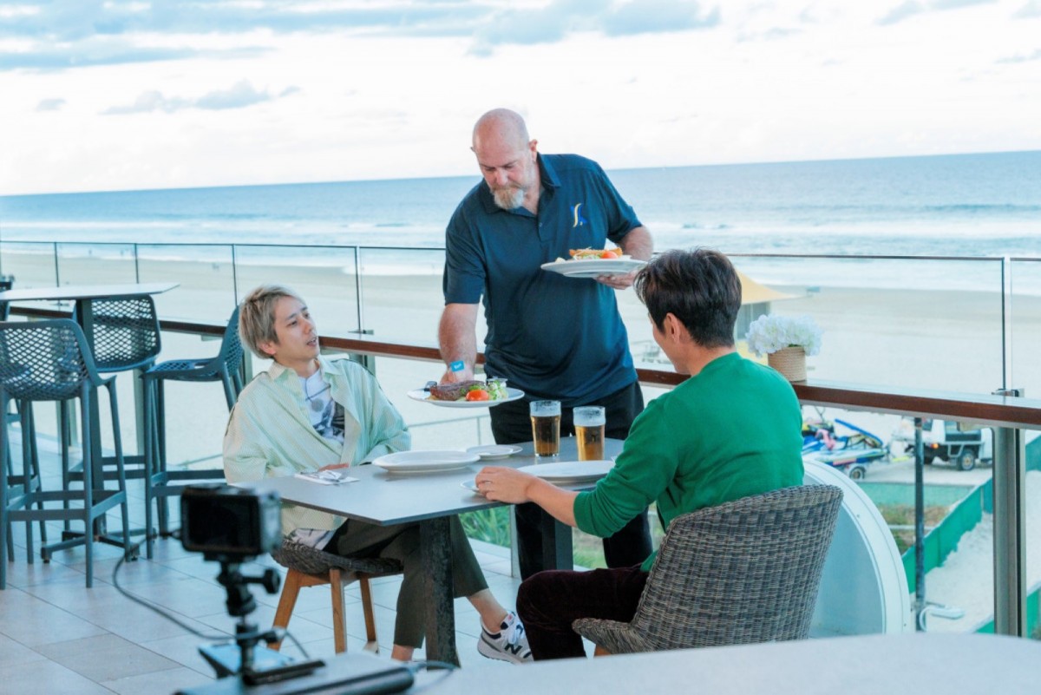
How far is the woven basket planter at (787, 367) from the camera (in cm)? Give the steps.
Edges: (768, 364), (806, 364)
Physical size ≈ 11.4 cm
Size in the image = 806 - 768 = 38 px
Focal length ≈ 1260 px
Distance from the camera = focal length · physical size / size in the image = 1260 · 11.4 / 38 = 378.0 cm
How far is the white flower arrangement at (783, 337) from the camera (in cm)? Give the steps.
Edges: (745, 335), (821, 334)
Physical size ≈ 22.5 cm
Size in the image = √((821 - 745)² + (335 - 334)²) = 76 px
Distance from the camera = focal length · physical size / size in the image = 1260 · 22.5 / 76 = 373.0 cm
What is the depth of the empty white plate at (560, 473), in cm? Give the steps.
Edges: (519, 471), (614, 465)
Physical size ≈ 21.1 cm
Size in the image = √((614 - 519)² + (471 - 465)²) = 95 px
Distance from the camera = focal length · physical size / size in the image = 1260 · 21.1 / 95 = 279.9 cm
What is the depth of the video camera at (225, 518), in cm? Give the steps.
Edges: (180, 522), (281, 523)
Physical size ≈ 8.9 cm
Size in the image = √((281 - 180)² + (523 - 522)²) = 101 px
Distance from the camera = focal length · physical size / size in the image = 1260 · 8.9 / 101 = 111.0 cm
